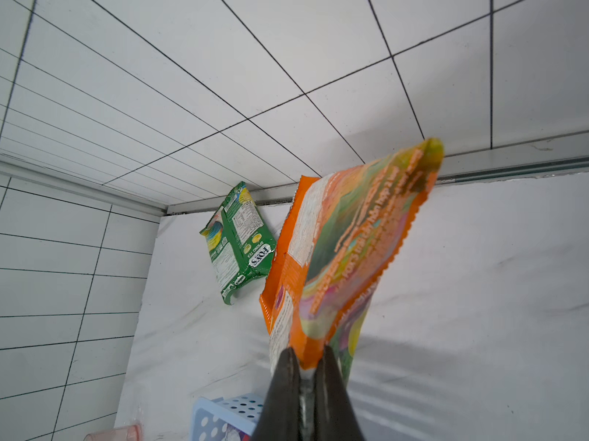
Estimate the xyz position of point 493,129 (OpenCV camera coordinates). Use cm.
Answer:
(18.6, -7.9, 22.1)

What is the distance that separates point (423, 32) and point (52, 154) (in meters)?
0.58

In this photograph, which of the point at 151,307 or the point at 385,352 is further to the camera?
the point at 151,307

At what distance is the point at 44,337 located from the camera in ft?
1.76

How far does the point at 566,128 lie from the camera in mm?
204

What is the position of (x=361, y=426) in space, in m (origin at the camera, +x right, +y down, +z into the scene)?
(0.069, 0.195, 0.247)

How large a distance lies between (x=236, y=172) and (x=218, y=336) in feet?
0.85

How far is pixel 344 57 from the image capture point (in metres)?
0.18

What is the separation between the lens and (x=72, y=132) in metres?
0.37

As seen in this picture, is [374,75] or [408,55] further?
[374,75]

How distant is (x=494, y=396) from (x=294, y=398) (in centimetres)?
22.0

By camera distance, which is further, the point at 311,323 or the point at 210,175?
the point at 210,175

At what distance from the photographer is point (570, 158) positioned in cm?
20.3

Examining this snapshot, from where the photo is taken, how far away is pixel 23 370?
510mm

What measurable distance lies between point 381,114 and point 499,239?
151 millimetres

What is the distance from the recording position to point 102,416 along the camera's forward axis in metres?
0.60

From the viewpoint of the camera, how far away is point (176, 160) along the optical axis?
0.41 meters
